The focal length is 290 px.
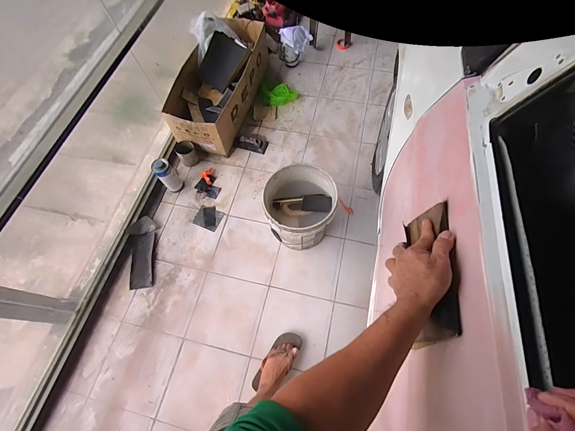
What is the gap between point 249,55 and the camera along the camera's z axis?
63.57 inches

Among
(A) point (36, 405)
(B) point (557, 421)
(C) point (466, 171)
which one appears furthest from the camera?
(A) point (36, 405)

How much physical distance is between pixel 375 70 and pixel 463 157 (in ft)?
5.626

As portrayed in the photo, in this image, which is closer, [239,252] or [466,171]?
[466,171]

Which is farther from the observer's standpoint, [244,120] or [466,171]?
[244,120]

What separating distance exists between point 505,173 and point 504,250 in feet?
0.471

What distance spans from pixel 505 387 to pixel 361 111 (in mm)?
1729

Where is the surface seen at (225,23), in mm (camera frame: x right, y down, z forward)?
(-367, -1121, 1677)

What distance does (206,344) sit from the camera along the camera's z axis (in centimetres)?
129.6

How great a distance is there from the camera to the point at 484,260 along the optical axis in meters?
0.389

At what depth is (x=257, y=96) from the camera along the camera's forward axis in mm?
1830

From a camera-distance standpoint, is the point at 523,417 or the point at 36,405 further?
the point at 36,405

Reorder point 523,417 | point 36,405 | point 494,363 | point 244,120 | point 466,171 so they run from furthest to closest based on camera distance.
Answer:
point 244,120 → point 36,405 → point 466,171 → point 494,363 → point 523,417

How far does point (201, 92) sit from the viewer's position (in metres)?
1.671

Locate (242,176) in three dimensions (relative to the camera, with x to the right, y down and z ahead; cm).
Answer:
(-25.6, -21.9, 162.1)

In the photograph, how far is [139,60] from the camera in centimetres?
137.0

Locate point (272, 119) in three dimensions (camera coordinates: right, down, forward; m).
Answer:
(-0.094, -0.603, 1.795)

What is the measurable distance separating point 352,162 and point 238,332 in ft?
3.460

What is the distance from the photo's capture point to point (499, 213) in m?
0.404

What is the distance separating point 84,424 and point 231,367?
618 millimetres

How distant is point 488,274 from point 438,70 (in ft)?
2.786

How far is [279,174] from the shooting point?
124.0 centimetres

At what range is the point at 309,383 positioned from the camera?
31.1 centimetres
